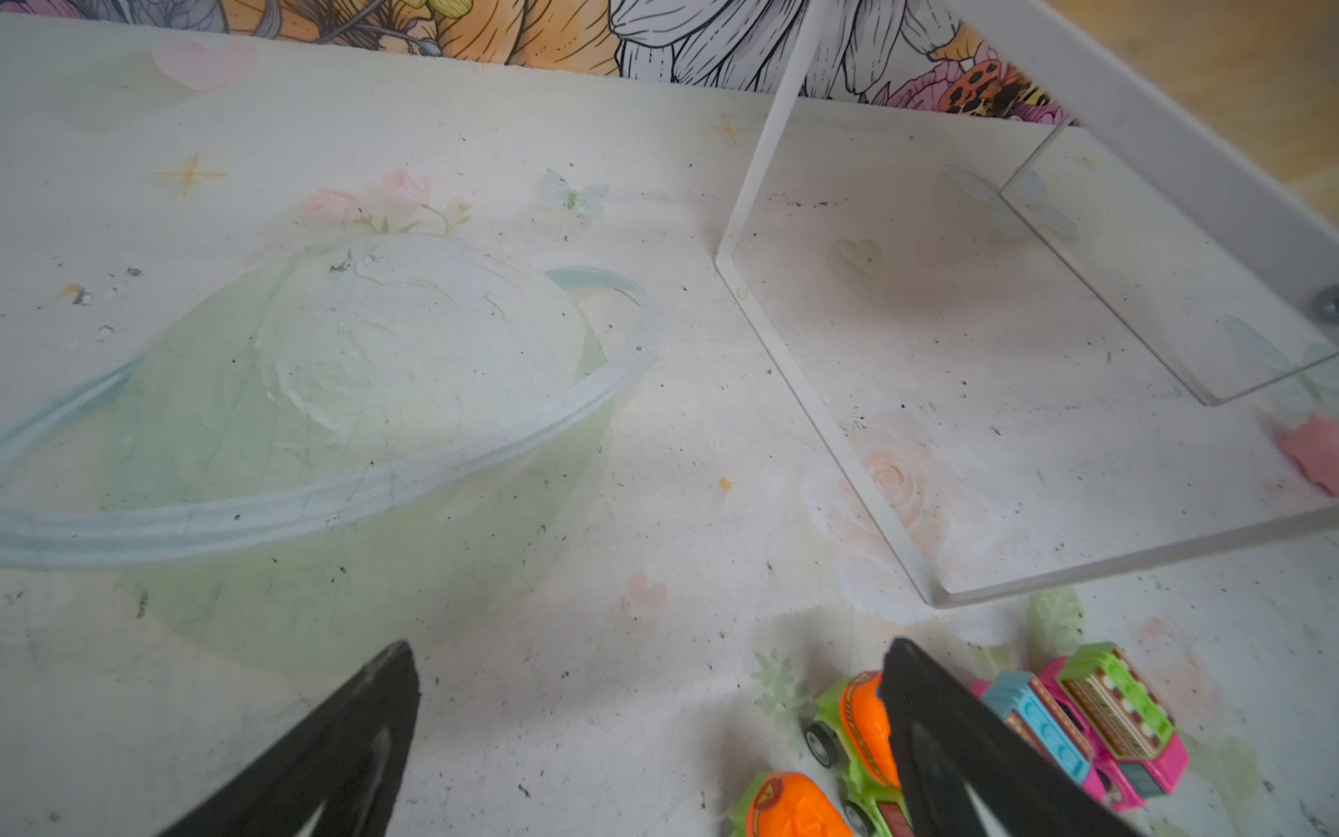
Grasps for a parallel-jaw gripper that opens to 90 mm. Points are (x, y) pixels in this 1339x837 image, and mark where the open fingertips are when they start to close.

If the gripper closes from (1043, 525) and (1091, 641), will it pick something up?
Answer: Yes

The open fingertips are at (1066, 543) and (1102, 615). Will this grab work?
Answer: Yes

